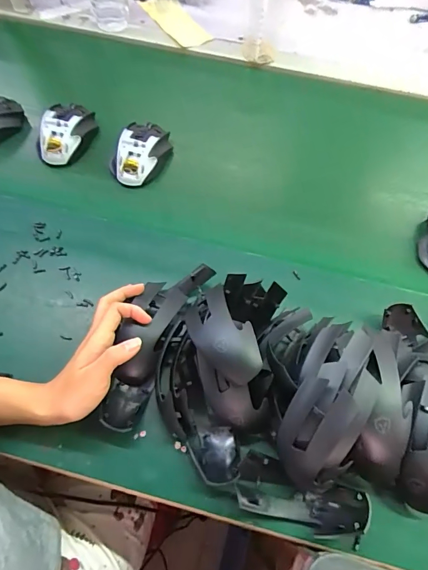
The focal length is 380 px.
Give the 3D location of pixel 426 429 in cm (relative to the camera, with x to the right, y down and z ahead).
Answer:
(19.6, 13.3, 35.0)

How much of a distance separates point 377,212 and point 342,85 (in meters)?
0.247

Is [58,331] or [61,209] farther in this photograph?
[61,209]

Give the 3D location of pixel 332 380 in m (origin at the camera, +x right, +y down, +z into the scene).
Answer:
(0.103, 0.083, 0.331)

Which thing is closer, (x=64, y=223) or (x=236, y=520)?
(x=236, y=520)

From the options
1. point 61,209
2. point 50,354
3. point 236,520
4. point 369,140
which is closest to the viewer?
point 236,520

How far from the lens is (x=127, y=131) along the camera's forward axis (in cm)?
55.4

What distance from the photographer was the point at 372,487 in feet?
1.239

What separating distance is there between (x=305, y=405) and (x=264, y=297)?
0.123 metres

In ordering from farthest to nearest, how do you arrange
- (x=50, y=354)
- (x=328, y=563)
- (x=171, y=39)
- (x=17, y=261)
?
1. (x=171, y=39)
2. (x=17, y=261)
3. (x=50, y=354)
4. (x=328, y=563)

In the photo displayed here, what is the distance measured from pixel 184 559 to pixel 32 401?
0.797m

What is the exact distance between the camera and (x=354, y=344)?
1.163 ft

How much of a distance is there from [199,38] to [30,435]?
2.384ft

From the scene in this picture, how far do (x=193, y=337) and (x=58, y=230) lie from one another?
0.261 meters

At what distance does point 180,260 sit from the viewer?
507 mm

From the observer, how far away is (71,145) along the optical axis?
0.559 m

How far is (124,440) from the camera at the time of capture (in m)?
0.389

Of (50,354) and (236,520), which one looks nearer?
(236,520)

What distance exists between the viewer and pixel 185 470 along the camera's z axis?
1.252 ft

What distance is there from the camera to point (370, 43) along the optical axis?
0.765 metres

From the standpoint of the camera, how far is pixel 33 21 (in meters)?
0.740

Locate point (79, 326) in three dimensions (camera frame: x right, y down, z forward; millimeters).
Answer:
(-156, 49, 442)

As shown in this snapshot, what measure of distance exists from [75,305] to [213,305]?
178 millimetres
